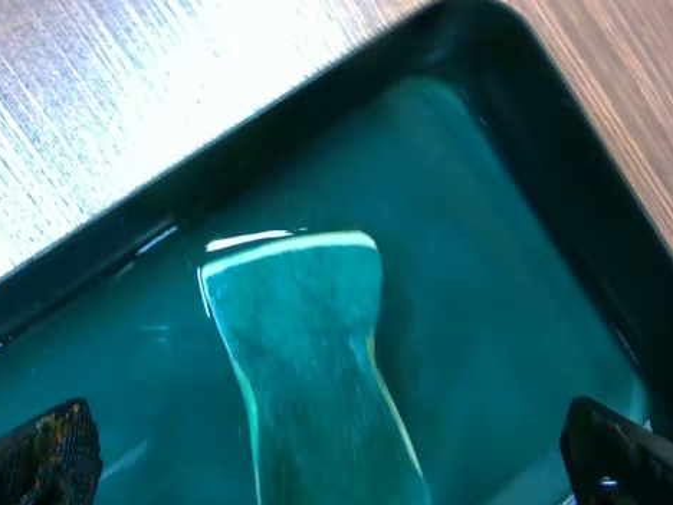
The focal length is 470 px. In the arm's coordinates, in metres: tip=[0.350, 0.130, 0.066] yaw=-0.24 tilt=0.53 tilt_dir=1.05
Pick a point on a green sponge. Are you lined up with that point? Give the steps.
Green sponge: at (294, 289)
Where the gripper would land: (304, 382)
Error right in the picture ≈ -0.004 m
Error up in the picture ≈ 0.027 m
Picture right, in the arm's axes = (cos(yaw), sin(yaw)) = (cos(-0.24), sin(-0.24)) = (0.971, -0.238)
Picture up, in the arm's axes = (-sin(yaw), cos(yaw)) = (0.238, 0.971)
Move = error right × picture right + error up × picture up = -0.004 × (0.971, -0.238) + 0.027 × (0.238, 0.971) = (0.003, 0.027) m
New position = tip + move = (0.350, 0.130) + (0.003, 0.027) = (0.353, 0.157) m
Length of the move = √(0.003² + 0.027²) = 0.027 m
Lined up (within 0.02 m)? 0.027 ≥ 0.02, so no
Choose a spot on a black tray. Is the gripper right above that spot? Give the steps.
Black tray: at (463, 43)
Where the gripper would land: (304, 382)
Error right in the picture ≈ 0.054 m
Error up in the picture ≈ 0.112 m
Picture right, in the arm's axes = (cos(yaw), sin(yaw)) = (cos(-0.24), sin(-0.24)) = (0.971, -0.238)
Picture up, in the arm's axes = (-sin(yaw), cos(yaw)) = (0.238, 0.971)
Move = error right × picture right + error up × picture up = 0.054 × (0.971, -0.238) + 0.112 × (0.238, 0.971) = (0.079, 0.096) m
New position = tip + move = (0.350, 0.130) + (0.079, 0.096) = (0.429, 0.226) m
Length of the move = √(0.079² + 0.096²) = 0.124 m
Lined up (within 0.02 m)? 0.124 ≥ 0.02, so no
